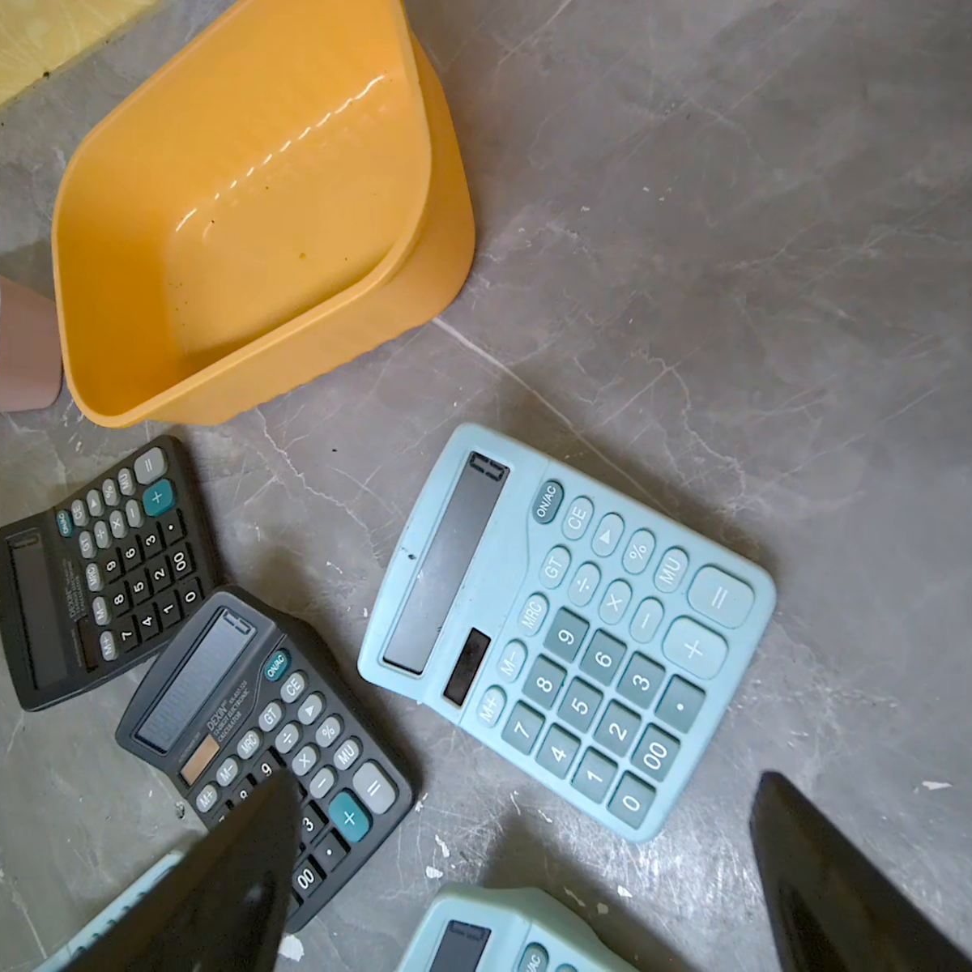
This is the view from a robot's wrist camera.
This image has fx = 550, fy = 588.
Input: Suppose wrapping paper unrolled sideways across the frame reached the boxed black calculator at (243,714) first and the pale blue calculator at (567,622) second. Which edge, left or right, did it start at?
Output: left
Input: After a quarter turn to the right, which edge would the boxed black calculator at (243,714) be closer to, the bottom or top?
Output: top
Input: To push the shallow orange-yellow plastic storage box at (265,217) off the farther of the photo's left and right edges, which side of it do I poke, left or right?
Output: left
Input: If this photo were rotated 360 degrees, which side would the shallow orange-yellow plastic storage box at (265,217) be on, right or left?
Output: left
